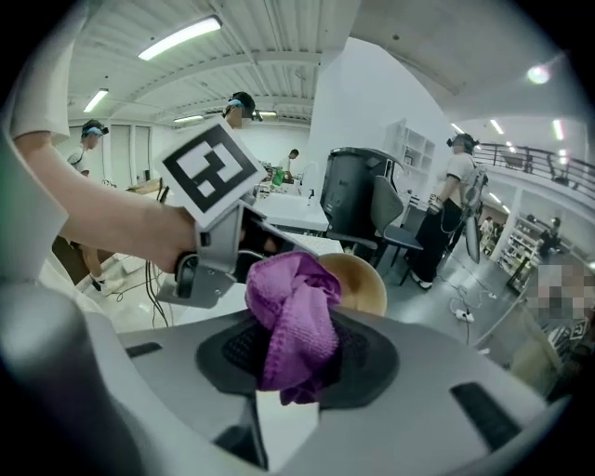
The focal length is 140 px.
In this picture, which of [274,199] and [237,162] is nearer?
[237,162]

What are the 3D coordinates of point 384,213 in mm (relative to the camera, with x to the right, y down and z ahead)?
(570, -146, 841)

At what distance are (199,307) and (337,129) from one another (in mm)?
1823

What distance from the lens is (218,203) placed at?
8.3cm

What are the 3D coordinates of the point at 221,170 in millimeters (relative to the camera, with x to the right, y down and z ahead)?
(-52, -44, 82)

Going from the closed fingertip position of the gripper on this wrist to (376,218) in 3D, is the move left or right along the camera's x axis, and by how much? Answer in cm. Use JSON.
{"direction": "right", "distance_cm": 59.2}

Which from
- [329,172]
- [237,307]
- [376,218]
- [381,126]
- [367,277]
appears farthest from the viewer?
[381,126]

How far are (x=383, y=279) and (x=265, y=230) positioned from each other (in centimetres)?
129.5

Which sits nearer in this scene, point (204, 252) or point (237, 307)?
point (204, 252)

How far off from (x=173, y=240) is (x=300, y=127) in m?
4.368

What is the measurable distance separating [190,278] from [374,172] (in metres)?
1.270

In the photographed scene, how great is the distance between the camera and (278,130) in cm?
329.9

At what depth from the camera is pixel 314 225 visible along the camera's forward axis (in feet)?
2.449

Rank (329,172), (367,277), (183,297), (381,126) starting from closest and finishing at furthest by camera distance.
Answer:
(183,297) → (367,277) → (329,172) → (381,126)

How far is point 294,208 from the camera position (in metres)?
0.908

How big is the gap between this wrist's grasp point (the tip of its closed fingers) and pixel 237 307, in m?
0.242

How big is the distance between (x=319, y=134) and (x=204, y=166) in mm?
1602

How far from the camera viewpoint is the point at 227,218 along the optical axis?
0.296 feet

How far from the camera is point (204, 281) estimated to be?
0.347 feet

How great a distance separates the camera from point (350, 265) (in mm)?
176

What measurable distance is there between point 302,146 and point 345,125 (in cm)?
247.8

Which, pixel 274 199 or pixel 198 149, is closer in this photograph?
pixel 198 149

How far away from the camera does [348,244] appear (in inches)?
50.67

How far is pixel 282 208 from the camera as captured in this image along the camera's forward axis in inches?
34.36

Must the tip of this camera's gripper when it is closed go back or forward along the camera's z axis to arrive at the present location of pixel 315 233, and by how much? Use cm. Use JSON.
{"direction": "forward", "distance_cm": 70.2}

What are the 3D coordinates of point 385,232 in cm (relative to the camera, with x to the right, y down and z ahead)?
(63.4, -1.7, 92.9)

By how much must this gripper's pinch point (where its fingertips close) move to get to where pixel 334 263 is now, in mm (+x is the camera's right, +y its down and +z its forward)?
(55, -14, 78)
